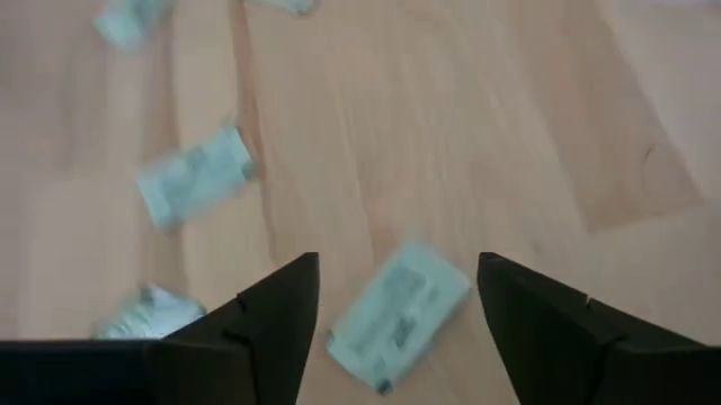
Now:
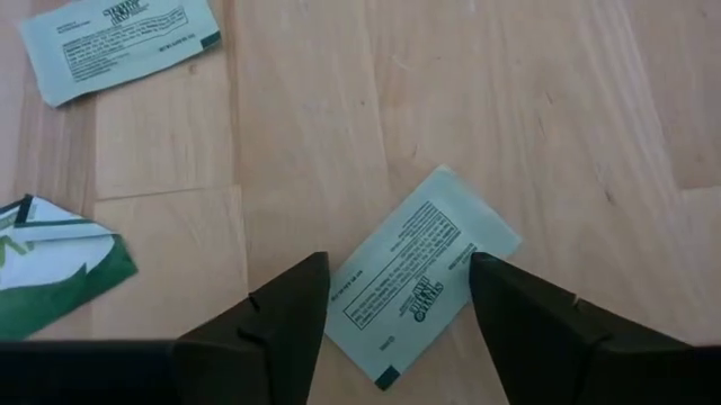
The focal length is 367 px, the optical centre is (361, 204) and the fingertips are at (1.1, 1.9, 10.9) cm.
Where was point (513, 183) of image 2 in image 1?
[464, 243]
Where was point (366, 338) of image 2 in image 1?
[364, 362]
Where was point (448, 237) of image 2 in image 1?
[418, 286]
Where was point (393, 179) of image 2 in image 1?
[376, 247]
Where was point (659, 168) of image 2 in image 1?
[573, 221]
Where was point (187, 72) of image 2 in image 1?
[237, 197]
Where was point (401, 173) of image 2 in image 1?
[382, 244]
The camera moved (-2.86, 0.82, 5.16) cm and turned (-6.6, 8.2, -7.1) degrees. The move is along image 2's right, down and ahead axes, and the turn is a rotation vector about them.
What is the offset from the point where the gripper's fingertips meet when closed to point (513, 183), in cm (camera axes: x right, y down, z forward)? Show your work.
In image 1: (464, 243)
Lens distortion: small
With the camera's turn undone = (464, 243) rotated by (6.6, -8.2, 7.1) degrees = (406, 209)
Shift in x = 406 - 513 = -107 px
Pixels from centre = 406 - 361 = 45 px
Depth = (focal length * move right - pixels from centre * move ahead) / shift = (367 * (-2.86) - 45 * 5.16) / (-107) = (-1049.62 - 232.2) / (-107) = -1281.82 / (-107) = 12.0 cm
Right of the camera = (x - centre x) * depth / focal length = (513 - 361) * 12.0 / 367 = 5.0 cm
Down from the camera = (y - centre y) * depth / focal length = (183 - 204) * 12.0 / 367 = -0.7 cm
From the fingertips = (right, down, depth) - fingertips = (5.0, -0.7, 12.0) - (1.1, 1.9, 10.9) = (3.9, -2.6, 1.1) cm
If I closed now, would that point be between the fingertips? no
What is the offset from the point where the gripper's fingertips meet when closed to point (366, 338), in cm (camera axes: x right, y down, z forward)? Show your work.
In image 1: (364, 362)
Lens distortion: small
With the camera's turn undone = (364, 362) rotated by (6.6, -8.2, 7.1) degrees = (296, 312)
Shift in x = 296 - 366 = -70 px
Pixels from centre = 296 - 361 = -65 px
Depth = (focal length * move right - pixels from centre * move ahead) / shift = (367 * (-2.86) - (-65) * 5.16) / (-70) = (-1049.62 - (-335.4)) / (-70) = -714.22 / (-70) = 10.2 cm
Right of the camera = (x - centre x) * depth / focal length = (366 - 361) * 10.2 / 367 = 0.1 cm
Down from the camera = (y - centre y) * depth / focal length = (338 - 204) * 10.2 / 367 = 3.7 cm
From the fingertips = (right, down, depth) - fingertips = (0.1, 3.7, 10.2) - (1.1, 1.9, 10.9) = (-1.0, 1.8, -0.7) cm
If I closed now, would that point be between the fingertips? maybe
